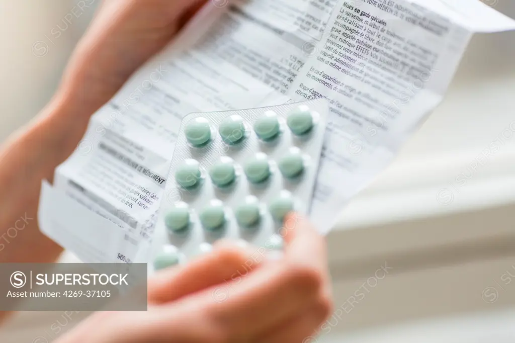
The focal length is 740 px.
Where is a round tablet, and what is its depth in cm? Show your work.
Pixel: (281, 206)
Edge pixels: (274, 219), (288, 192)
Apparent span = sqrt((288 - 274)**2 + (219 - 192)**2) = 30 px
Real span ~ 1.1 cm
Distance = focal length * real span / apparent span = 740 * 1.1 / 30 = 27.1 cm
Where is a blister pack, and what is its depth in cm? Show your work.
Pixel: (238, 177)
Edge pixels: (149, 264), (326, 105)
Apparent span = sqrt((326 - 149)**2 + (264 - 105)**2) = 238 px
Real span ~ 9.4 cm
Distance = focal length * real span / apparent span = 740 * 9.4 / 238 = 29.2 cm
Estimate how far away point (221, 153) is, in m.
0.30
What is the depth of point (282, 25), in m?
0.31
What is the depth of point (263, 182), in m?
0.29
